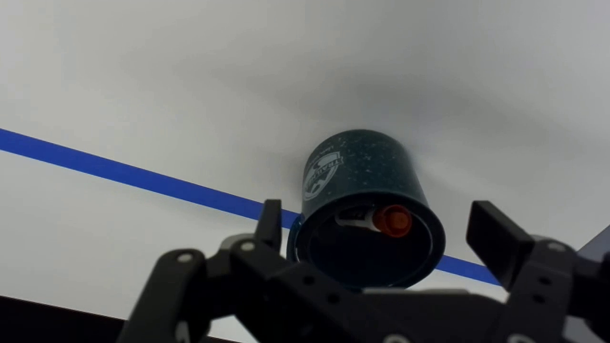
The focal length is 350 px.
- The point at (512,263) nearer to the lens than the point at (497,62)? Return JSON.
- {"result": true}
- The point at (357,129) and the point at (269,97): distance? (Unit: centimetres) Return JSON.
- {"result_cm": 7.7}
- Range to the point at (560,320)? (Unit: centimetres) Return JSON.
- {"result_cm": 7.7}
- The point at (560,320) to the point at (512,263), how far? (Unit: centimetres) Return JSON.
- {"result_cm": 5.4}
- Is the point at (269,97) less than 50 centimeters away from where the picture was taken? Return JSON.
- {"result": true}
